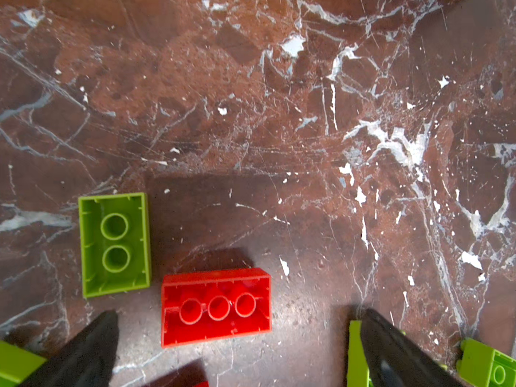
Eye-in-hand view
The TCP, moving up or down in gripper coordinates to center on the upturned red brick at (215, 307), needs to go 4.0 centimetres down.
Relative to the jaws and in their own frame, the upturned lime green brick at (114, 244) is 6.6 centimetres to the left, 0.1 centimetres up and 4.6 centimetres forward.
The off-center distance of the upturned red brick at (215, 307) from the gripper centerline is 1.3 centimetres to the left.
